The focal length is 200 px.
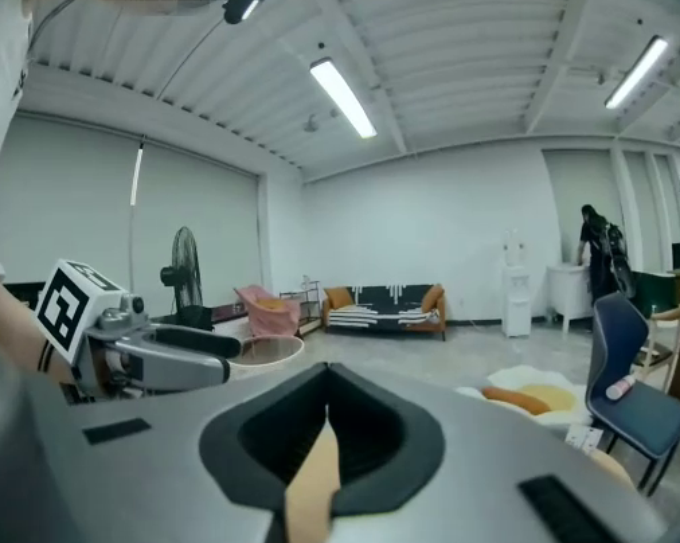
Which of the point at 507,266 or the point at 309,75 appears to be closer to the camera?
the point at 309,75

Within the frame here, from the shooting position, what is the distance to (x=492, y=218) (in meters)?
2.490

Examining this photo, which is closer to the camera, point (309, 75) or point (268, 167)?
point (309, 75)

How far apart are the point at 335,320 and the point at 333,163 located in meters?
2.651

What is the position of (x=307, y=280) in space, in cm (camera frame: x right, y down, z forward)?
(-55.9, 15.2, 341.3)

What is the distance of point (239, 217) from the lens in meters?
2.651

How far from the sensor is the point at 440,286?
8.124 ft

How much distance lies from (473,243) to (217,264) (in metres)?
3.542

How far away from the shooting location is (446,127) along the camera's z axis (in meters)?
2.350

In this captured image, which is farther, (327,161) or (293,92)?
(327,161)

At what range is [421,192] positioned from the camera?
290.8 centimetres

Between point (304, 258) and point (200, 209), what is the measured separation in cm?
191.5

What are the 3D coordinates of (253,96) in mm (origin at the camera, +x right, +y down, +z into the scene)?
(-913, -1863, 1617)

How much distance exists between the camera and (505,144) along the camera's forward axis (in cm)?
225.7

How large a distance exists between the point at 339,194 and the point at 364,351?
8.591 feet

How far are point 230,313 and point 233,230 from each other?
45.12 inches

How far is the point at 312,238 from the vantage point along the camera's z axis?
3723 millimetres

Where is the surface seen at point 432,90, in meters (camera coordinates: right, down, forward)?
(1.056, -2.008, 1.684)

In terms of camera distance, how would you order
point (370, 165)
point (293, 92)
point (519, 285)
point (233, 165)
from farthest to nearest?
point (370, 165), point (233, 165), point (519, 285), point (293, 92)

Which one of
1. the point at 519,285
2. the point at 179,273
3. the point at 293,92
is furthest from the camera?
the point at 519,285

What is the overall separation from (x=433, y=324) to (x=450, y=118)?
2736 mm

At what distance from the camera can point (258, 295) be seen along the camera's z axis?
259.6 centimetres

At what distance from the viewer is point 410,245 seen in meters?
3.045
